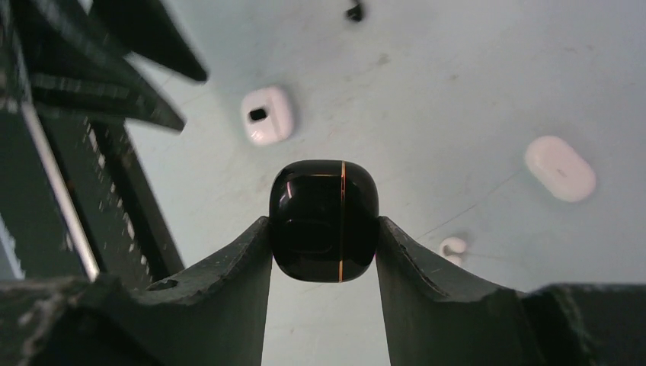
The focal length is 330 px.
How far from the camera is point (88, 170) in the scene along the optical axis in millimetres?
334

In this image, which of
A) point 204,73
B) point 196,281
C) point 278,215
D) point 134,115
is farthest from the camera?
point 204,73

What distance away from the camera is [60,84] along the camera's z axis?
0.185 metres

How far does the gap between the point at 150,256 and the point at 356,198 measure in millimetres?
283

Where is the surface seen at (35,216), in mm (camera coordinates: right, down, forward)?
(-296, 33, 331)

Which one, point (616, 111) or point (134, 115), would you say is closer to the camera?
point (134, 115)

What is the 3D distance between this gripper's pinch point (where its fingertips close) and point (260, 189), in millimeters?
186

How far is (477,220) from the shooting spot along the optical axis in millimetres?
310

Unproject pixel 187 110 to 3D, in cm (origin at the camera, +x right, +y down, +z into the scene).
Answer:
(-14.1, -7.4, 33.3)

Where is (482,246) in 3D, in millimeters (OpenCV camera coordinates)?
(148, 60, 309)

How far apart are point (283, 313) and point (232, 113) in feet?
0.666

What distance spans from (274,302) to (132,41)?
24.7 centimetres

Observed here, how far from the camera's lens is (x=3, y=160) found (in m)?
0.337

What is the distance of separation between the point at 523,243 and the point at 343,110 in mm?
213

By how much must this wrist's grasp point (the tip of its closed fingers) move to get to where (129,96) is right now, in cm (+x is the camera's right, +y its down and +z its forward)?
(-11.7, -7.0, 4.6)

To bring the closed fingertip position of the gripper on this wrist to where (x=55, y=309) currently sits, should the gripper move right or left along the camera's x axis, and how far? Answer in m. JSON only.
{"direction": "left", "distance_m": 0.027}

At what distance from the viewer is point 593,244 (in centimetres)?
30.3

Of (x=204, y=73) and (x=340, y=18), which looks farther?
(x=340, y=18)

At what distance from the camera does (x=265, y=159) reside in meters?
0.326

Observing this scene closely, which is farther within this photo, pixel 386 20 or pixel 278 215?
pixel 386 20

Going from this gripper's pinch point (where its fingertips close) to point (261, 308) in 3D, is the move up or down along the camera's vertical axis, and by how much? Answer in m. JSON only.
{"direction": "down", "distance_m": 0.025}

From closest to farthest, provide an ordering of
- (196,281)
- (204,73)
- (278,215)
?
(196,281) → (278,215) → (204,73)

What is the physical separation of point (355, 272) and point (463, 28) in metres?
0.296

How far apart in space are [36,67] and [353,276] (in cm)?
19.9

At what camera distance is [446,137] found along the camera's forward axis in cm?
31.7

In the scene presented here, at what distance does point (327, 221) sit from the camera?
0.126 m

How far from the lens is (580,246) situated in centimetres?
30.4
